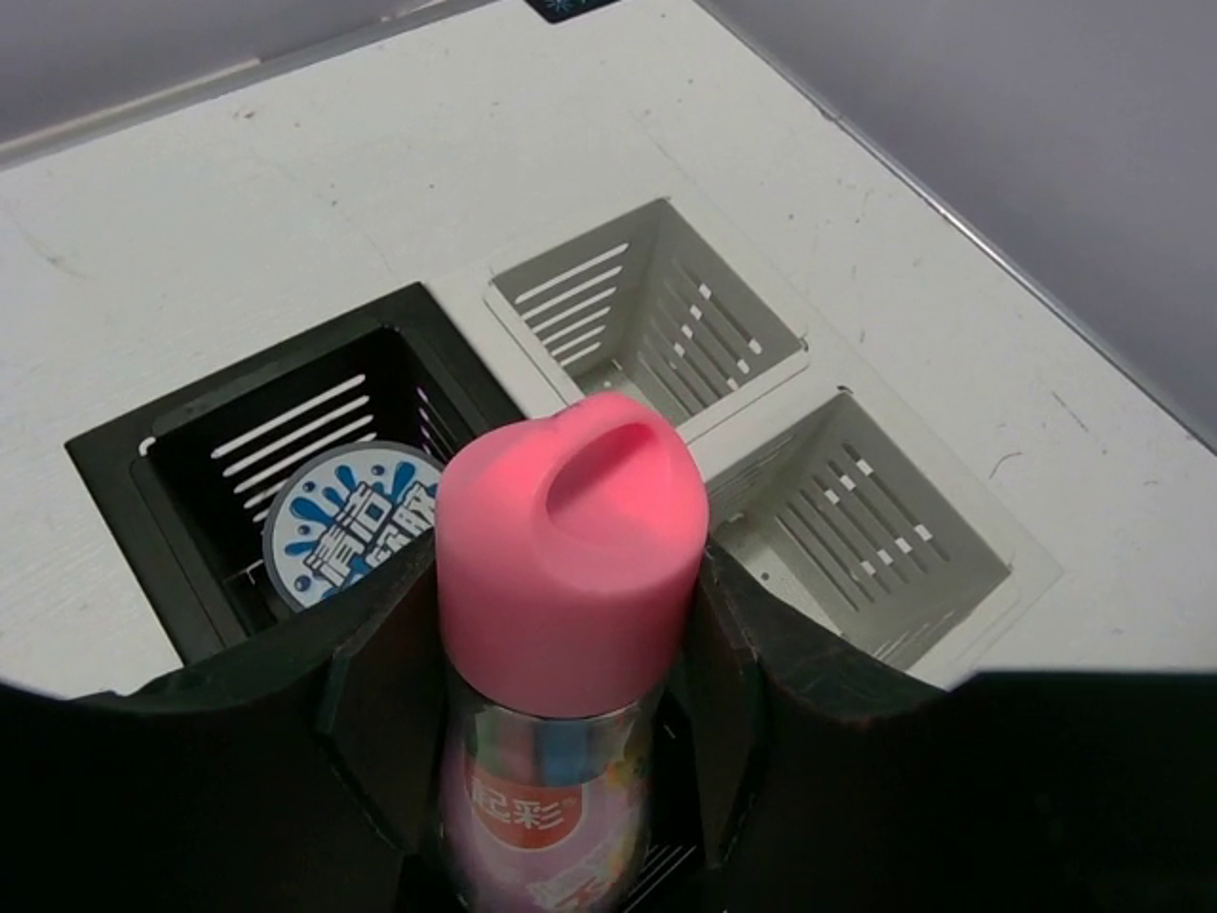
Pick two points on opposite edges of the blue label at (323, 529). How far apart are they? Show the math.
Real size ~ 5.9 cm
Opposite edges: (266, 571), (424, 456)
Size in pixels = sqrt((424 - 266)**2 + (571 - 456)**2) = 195 px
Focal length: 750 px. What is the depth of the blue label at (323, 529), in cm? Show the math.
Distance = focal length * real size / size in pixels = 750 * 5.9 / 195 = 22.7 cm
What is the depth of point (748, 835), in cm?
7.7
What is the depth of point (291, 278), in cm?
37.8
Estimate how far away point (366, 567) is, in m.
0.225
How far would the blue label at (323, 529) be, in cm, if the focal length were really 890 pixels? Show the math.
Distance = focal length * real size / size in pixels = 890 * 5.9 / 195 = 26.9 cm
